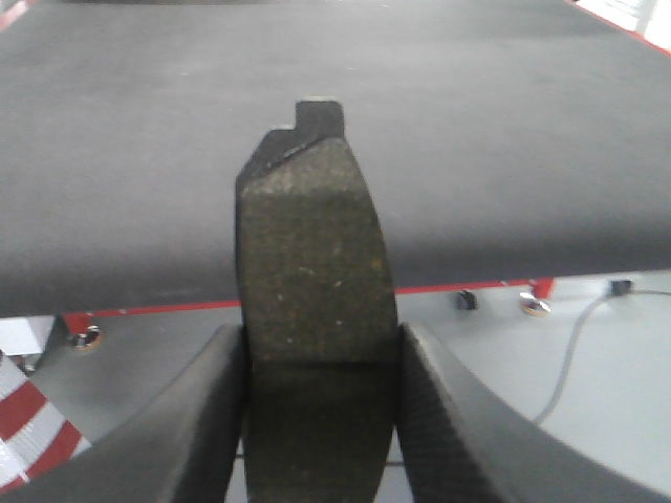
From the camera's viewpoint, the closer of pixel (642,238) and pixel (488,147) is pixel (642,238).
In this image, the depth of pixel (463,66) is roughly 35.1 inches.
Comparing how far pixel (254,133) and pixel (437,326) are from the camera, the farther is pixel (437,326).
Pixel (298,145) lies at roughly 4.5 inches from the camera.
